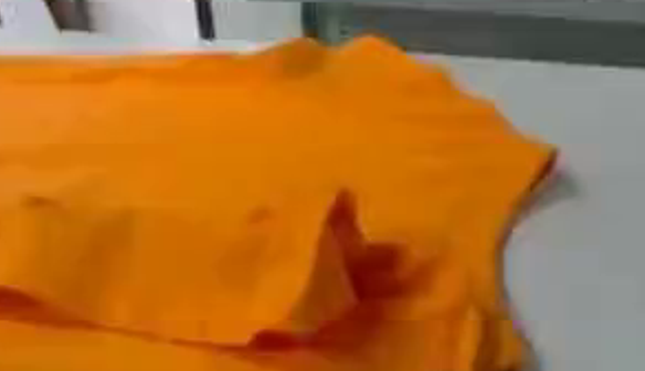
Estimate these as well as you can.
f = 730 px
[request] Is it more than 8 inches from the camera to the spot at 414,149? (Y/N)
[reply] Y
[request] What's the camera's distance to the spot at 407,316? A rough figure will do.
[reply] 10 inches
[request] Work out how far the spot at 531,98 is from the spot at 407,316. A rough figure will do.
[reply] 10 inches
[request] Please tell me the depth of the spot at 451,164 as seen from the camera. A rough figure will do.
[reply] 15 inches
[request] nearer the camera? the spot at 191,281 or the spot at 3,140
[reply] the spot at 191,281
